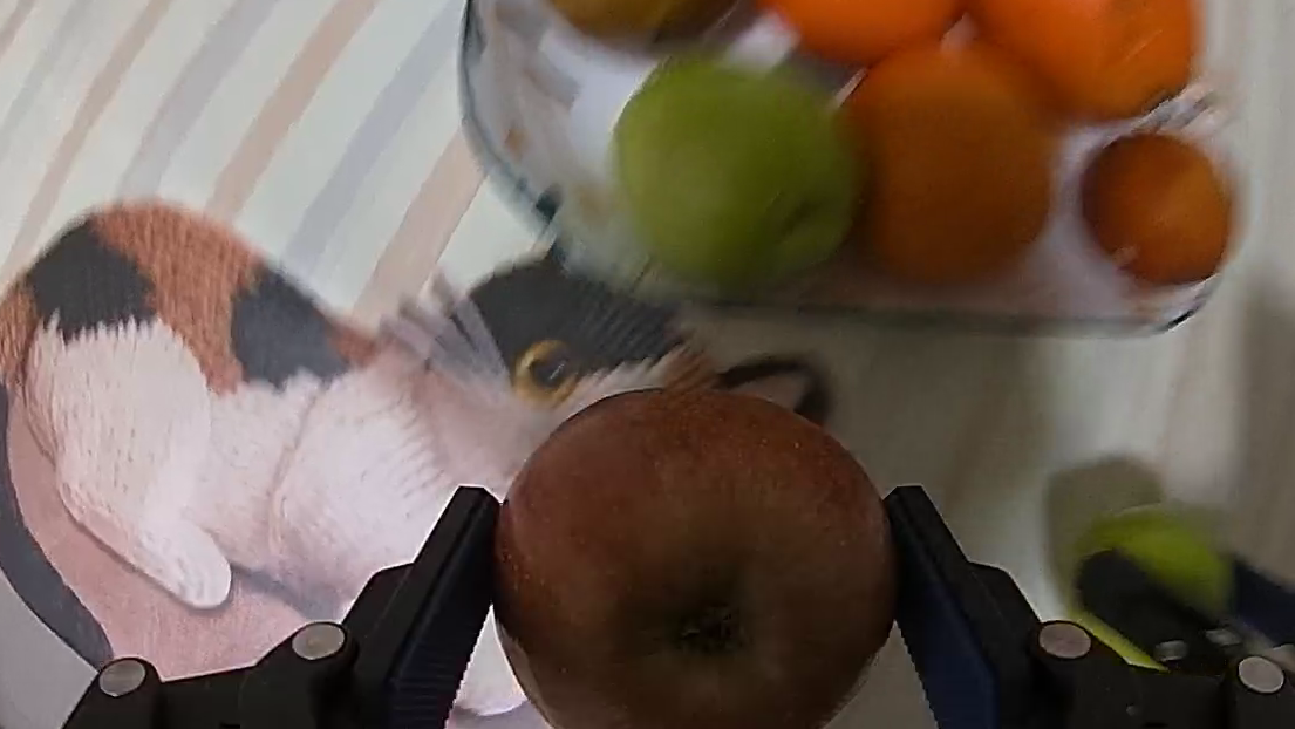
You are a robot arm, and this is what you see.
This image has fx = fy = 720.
> What would you say the width of the green apple at x=736, y=170 is? In inches, please. Tell me briefly.
2.3 inches or so.
> Is the red apple at x=696, y=567 nearer to the camera than the fruit plate, or the other way round? Tell me briefly.
The red apple, it seems.
> I'd like the distance from the camera to the green apple at x=736, y=170. In inches, please. Tell me briefly.
That's 5.9 inches.
> I'd like to know the distance between the green apple at x=736, y=170 and the red apple at x=696, y=567. In inches, please. Tell me briefly.
About 3.6 inches apart.
